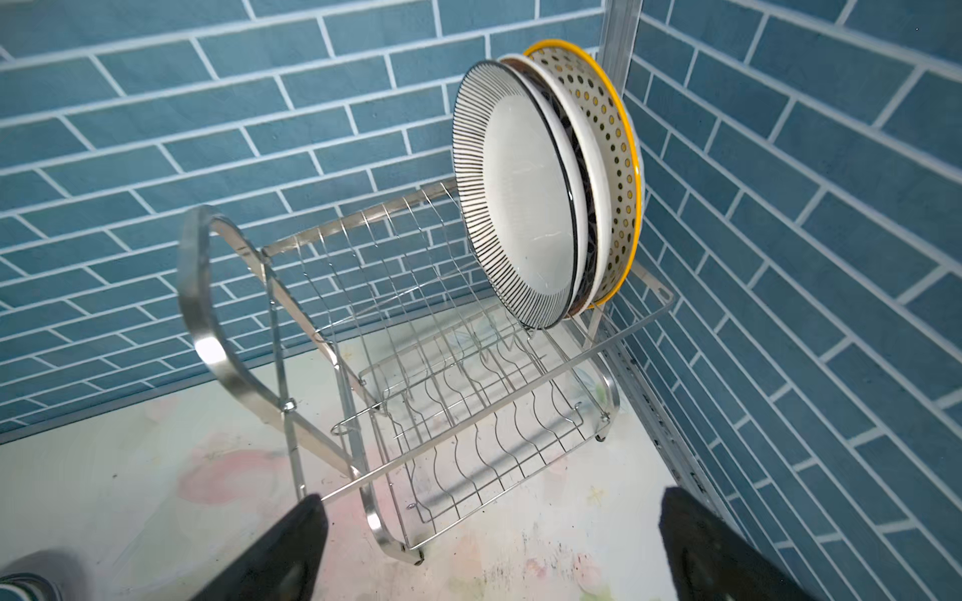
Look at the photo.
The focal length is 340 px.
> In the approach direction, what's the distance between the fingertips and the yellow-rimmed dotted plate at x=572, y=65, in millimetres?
Around 214 millimetres to go.
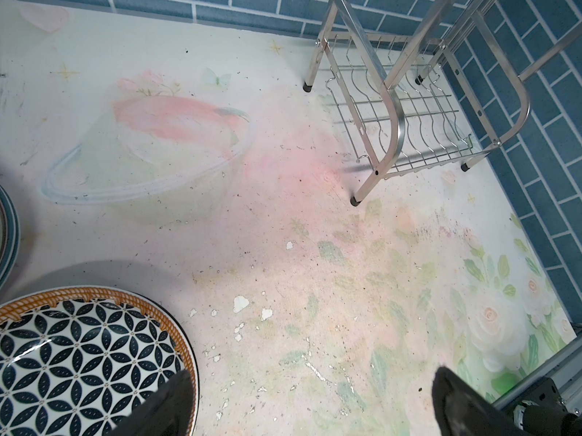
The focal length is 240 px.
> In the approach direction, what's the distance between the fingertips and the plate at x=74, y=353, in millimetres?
Around 97 millimetres to go.
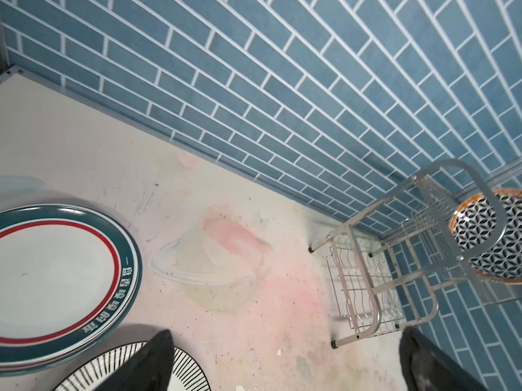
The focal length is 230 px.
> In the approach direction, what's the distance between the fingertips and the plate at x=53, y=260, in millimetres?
Around 167 millimetres to go.
